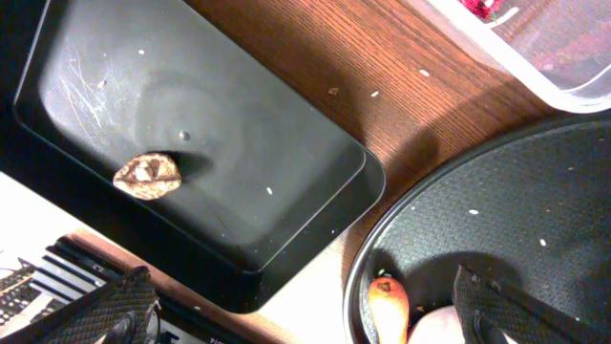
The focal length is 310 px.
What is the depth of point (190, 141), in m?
0.24
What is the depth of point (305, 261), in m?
0.24
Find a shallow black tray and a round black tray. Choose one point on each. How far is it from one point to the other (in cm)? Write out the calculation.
Shallow black tray: at (138, 75), depth ~ 22.7 cm
Round black tray: at (506, 213), depth ~ 24.6 cm
Difference across the image ~ 30.2 cm
Depth difference = 24.6 - 22.7 = 1.9 cm
Straight-line distance = sqrt(difference across the image**2 + depth difference**2) = sqrt(30.2**2 + 1.9**2) = 30.3 cm
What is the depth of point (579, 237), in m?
0.25
